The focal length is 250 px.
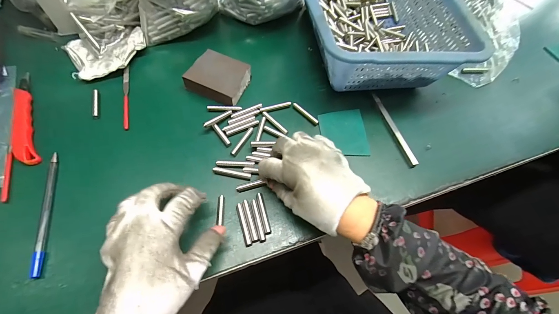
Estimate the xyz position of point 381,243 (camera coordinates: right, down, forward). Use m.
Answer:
(0.094, 0.080, 0.233)

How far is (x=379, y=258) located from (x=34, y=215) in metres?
0.359

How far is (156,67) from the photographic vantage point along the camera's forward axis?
41.2 cm

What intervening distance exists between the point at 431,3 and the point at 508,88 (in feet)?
0.760

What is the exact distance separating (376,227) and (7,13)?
67.6 centimetres

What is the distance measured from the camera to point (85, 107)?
13.72 inches

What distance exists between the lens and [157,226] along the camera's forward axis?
0.713 feet

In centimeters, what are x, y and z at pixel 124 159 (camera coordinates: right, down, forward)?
(-19.6, 0.3, 31.9)

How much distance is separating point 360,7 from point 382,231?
434 mm

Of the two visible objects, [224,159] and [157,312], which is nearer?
[157,312]

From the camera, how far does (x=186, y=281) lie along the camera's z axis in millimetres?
212

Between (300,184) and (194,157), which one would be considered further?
(194,157)

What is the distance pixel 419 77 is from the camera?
38.6 centimetres

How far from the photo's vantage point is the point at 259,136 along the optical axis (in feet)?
1.136

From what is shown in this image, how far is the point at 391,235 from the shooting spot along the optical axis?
0.229 m

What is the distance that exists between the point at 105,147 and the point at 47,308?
179mm

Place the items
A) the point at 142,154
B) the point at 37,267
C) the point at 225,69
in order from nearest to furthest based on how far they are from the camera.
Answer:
the point at 37,267 → the point at 142,154 → the point at 225,69

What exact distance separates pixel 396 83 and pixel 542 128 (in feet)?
1.002

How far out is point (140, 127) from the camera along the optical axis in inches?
13.64

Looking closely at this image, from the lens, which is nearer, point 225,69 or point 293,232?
point 293,232

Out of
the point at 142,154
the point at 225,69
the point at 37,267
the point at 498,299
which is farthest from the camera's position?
the point at 225,69

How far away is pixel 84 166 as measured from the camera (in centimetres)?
31.0

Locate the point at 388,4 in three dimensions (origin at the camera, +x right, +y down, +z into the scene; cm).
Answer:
(21.5, -30.1, 49.8)
